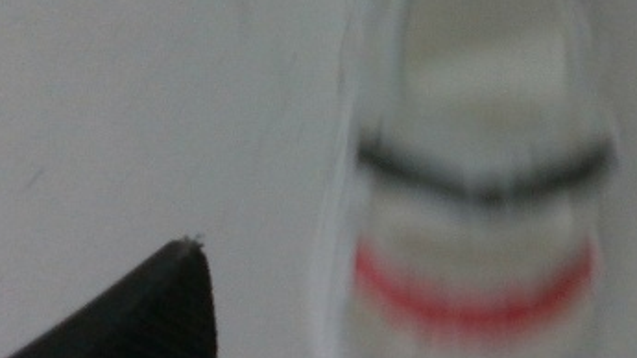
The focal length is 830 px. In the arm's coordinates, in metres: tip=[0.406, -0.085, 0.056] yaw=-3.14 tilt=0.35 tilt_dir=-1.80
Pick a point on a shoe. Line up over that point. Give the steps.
Shoe: at (473, 181)
Going straight down, the gripper lands at: (435, 263)
Error right in the picture ≈ 0.007 m
Error up in the picture ≈ 0.015 m
Picture right, in the arm's axes = (cos(yaw), sin(yaw)) = (cos(-3.14), sin(-3.14)) = (-1.000, -0.002)
Picture up, in the arm's axes = (-sin(yaw), cos(yaw)) = (0.002, -1.000)
Move = error right × picture right + error up × picture up = 0.007 × (-1.000, -0.002) + 0.015 × (0.002, -1.000) = (-0.007, -0.015) m
New position = tip + move = (0.406, -0.085) + (-0.007, -0.015) = (0.399, -0.100) m
Distance to move = √((-0.007)² + (-0.015)²) = 0.017 m
Lined up already (within 0.02 m)? 0.017 < 0.02, so yes
